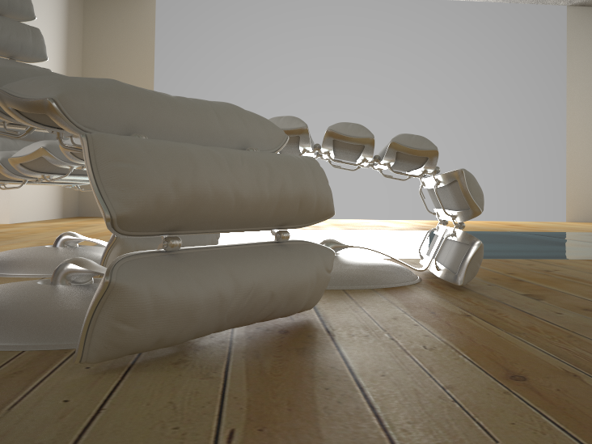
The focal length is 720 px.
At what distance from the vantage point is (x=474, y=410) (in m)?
0.76

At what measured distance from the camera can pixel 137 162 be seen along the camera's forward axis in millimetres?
911

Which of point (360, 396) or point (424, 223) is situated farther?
point (424, 223)

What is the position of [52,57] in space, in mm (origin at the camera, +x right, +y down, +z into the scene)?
(-2173, -1473, 6468)

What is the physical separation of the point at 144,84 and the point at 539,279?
6223 millimetres

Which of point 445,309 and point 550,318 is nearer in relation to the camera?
point 550,318

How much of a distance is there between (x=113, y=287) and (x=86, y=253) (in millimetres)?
1295

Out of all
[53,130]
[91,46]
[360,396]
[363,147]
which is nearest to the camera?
[360,396]

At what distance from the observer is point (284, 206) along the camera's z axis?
3.88ft

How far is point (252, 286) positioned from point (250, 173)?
17cm

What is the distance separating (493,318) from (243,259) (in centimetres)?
53

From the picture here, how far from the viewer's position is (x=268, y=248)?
1.21m

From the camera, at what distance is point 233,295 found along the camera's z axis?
3.49 ft

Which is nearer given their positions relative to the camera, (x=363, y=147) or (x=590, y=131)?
(x=363, y=147)

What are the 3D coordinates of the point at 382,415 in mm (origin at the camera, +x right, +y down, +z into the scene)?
(89, 198, 747)

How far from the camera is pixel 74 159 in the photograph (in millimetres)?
1931

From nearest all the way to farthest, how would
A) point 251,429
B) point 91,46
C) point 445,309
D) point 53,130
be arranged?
point 251,429, point 53,130, point 445,309, point 91,46

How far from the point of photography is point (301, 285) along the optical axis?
1215mm

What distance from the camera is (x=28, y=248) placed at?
7.15 ft

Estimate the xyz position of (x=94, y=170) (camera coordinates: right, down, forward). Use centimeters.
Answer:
(-25, -6, 89)

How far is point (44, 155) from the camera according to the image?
193cm

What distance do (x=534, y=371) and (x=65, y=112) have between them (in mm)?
699
